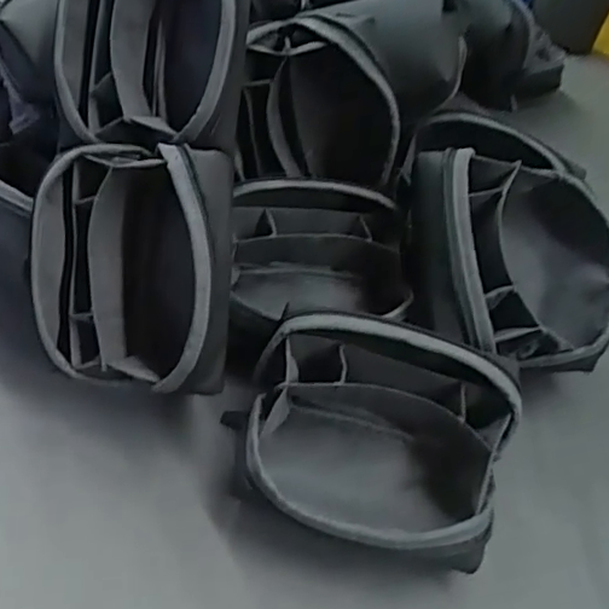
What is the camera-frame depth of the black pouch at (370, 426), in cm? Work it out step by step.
Opposite edges: (222, 414), (494, 488)
Actual span across the view: about 17.9 cm
Span in pixels = sqrt((494 - 222)^2 + (488 - 414)^2) = 282 px
Focal length: about 680 px
Depth = focal length * actual span / span in pixels = 680 * 17.9 / 282 = 43.2 cm
